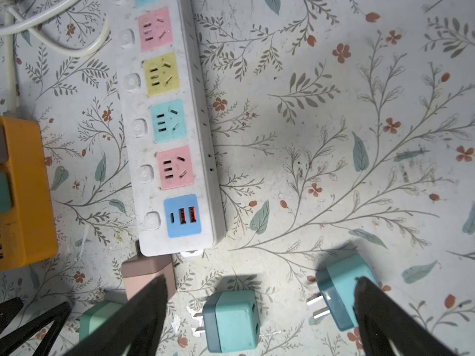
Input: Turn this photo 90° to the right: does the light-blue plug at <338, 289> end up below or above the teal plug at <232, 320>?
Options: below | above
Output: below
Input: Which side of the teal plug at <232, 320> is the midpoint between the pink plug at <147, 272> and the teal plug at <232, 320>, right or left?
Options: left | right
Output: left
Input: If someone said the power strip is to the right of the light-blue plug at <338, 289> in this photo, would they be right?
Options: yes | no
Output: no
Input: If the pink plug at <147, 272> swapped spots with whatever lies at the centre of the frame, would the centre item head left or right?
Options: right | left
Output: left
